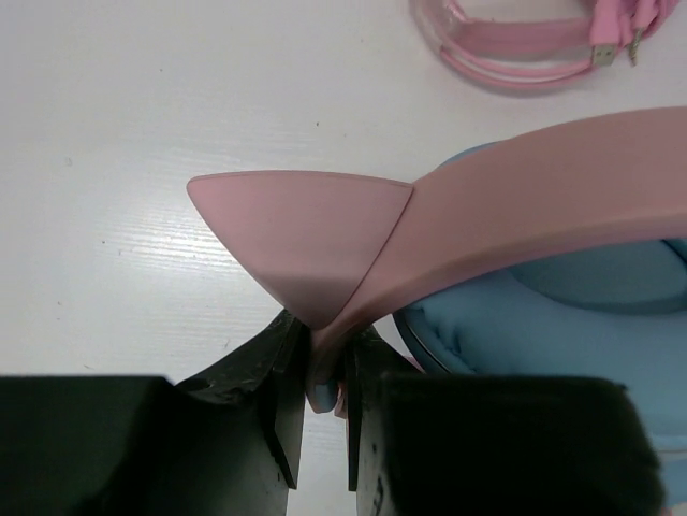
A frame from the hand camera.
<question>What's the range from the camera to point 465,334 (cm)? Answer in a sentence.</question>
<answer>Relative to the camera, point 465,334 sits at a depth of 9.8 centimetres.</answer>
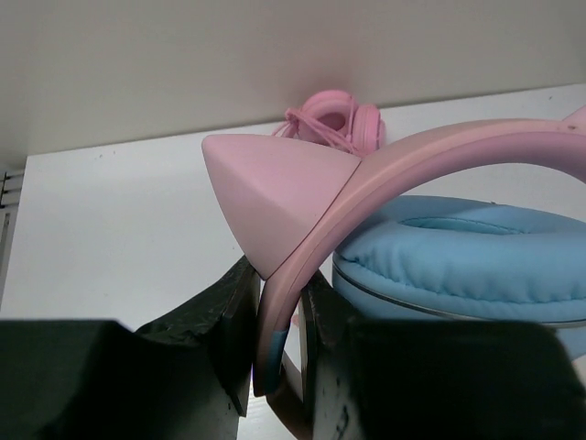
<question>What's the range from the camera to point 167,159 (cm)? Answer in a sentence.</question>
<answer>Relative to the camera, point 167,159 sits at a depth of 64.0 centimetres.</answer>
